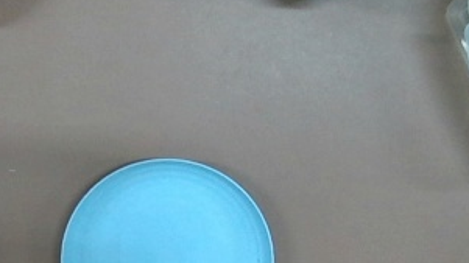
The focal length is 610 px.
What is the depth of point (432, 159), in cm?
57.4
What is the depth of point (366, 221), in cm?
58.6
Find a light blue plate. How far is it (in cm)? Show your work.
Location: (169, 251)
Endpoints: (61, 260), (273, 260)
Size in the image = 273 − 61 = 212 px
Physical size ≈ 20.2 cm
Depth = focal length × physical size / size in the image = 610 × 20.2 / 212 = 58.1 cm
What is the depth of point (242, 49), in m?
0.553
